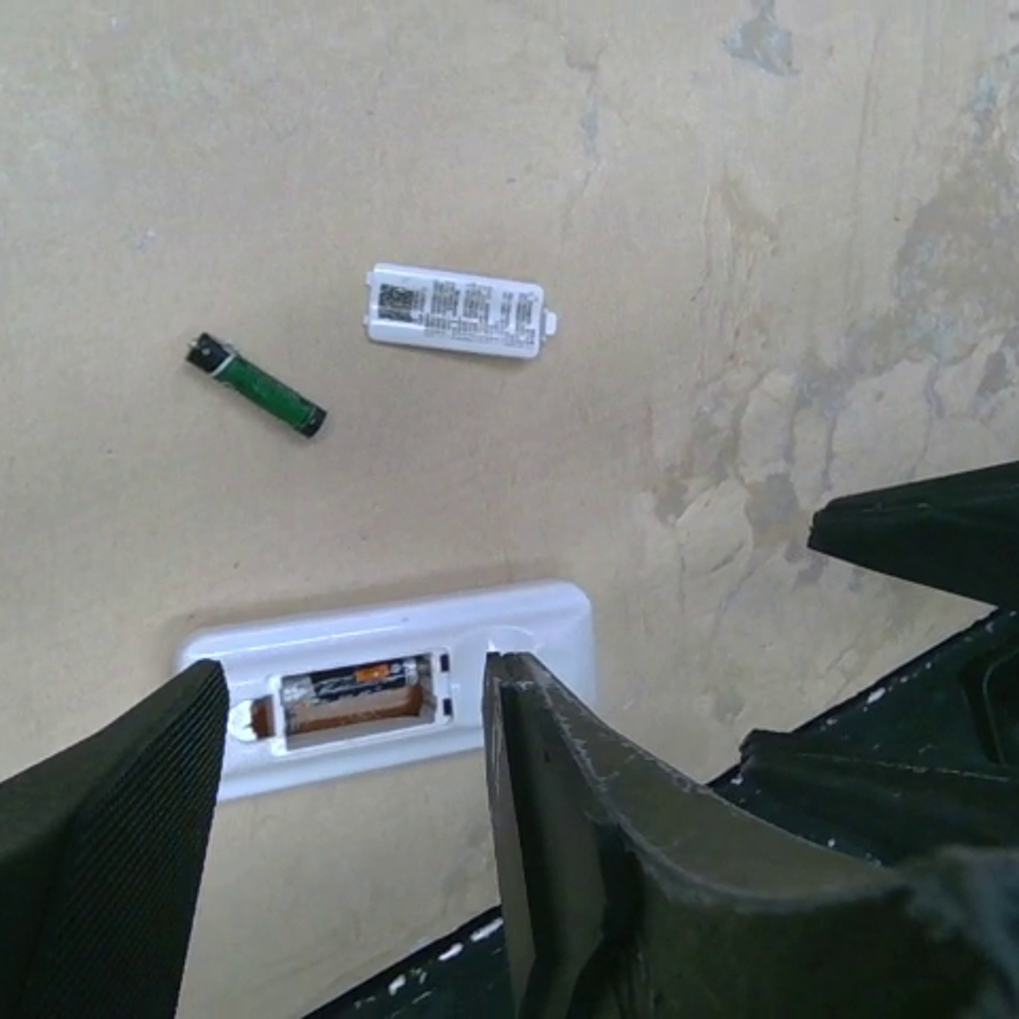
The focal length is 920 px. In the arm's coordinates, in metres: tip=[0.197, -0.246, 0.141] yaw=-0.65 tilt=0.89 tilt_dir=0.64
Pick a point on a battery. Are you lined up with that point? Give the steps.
Battery: pixel (217, 359)
Going straight down, the gripper lands at: (236, 597)
Error right in the picture ≈ -0.009 m
Error up in the picture ≈ 0.068 m
Picture right, in the arm's axes = (cos(yaw), sin(yaw)) = (cos(-0.65), sin(-0.65)) = (0.796, -0.605)
Picture up, in the arm's axes = (-sin(yaw), cos(yaw)) = (0.605, 0.796)
Move = error right × picture right + error up × picture up = -0.009 × (0.796, -0.605) + 0.068 × (0.605, 0.796) = (0.034, 0.060) m
New position = tip + move = (0.197, -0.246) + (0.034, 0.060) = (0.231, -0.186) m
Length of the move = √(0.034² + 0.060²) = 0.069 m
Lined up (within 0.02 m)? 0.069 ≥ 0.02, so no
